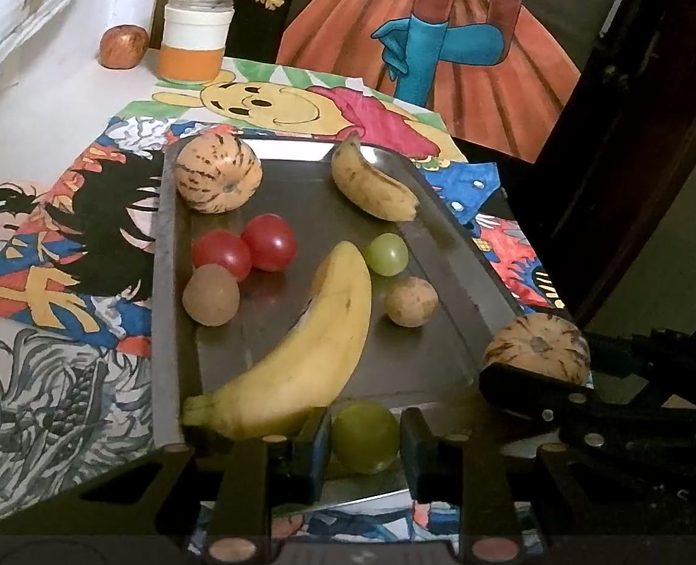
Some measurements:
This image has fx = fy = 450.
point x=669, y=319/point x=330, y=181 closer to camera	Point x=330, y=181.
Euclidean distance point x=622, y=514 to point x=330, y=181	12.8 inches.
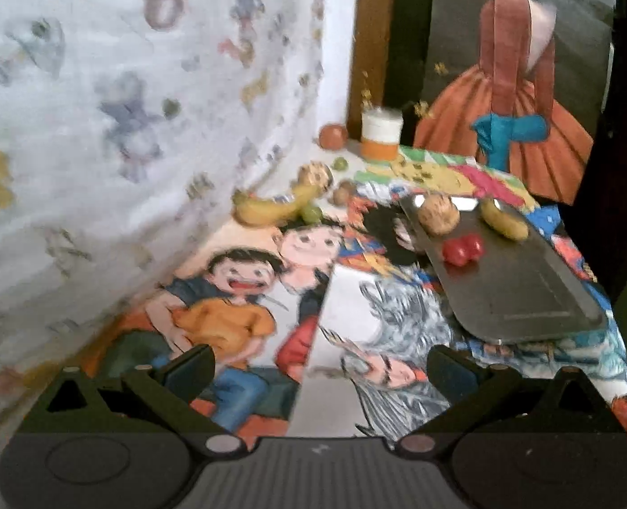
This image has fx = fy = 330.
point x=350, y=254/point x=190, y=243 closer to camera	Point x=190, y=243.
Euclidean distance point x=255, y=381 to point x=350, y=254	7.1 inches.
